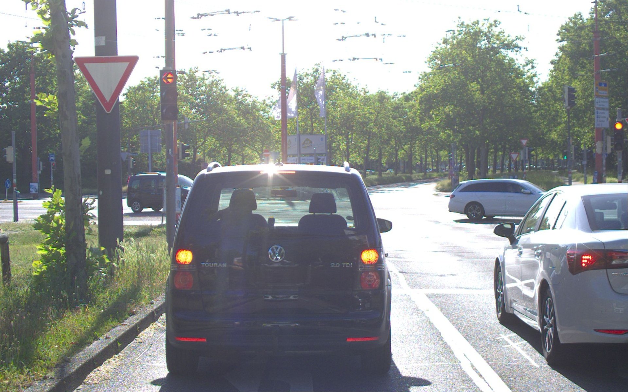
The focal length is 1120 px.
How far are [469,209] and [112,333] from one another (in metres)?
31.4

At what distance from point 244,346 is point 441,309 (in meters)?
5.45

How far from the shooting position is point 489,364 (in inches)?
360

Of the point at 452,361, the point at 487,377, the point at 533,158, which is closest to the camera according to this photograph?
the point at 487,377

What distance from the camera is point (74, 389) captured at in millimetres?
7716

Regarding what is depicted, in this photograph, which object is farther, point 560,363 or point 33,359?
point 560,363

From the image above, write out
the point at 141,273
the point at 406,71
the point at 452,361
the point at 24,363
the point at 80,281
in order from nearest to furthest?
the point at 24,363
the point at 452,361
the point at 80,281
the point at 141,273
the point at 406,71

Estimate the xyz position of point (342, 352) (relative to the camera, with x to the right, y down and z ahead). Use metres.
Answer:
(0.22, 1.14, 7.98)

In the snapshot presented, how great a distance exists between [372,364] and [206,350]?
4.07ft

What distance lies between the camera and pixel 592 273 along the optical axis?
26.9 feet

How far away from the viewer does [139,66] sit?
47.7ft

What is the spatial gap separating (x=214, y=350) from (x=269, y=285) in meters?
0.60

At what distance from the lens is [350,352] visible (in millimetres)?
7980

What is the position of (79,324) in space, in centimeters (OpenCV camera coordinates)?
(-212, 120, 1021)

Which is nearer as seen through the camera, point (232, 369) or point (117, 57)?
point (232, 369)

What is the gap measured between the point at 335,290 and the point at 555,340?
2.17 meters

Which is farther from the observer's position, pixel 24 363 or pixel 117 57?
pixel 117 57

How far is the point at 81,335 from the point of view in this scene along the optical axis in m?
9.58

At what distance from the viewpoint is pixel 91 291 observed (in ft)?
40.3

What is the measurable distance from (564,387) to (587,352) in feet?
2.34

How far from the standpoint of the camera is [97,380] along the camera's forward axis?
8338 millimetres

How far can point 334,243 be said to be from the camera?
26.1 ft

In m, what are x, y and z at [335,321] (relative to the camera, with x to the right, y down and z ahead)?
(0.16, 0.91, 7.94)
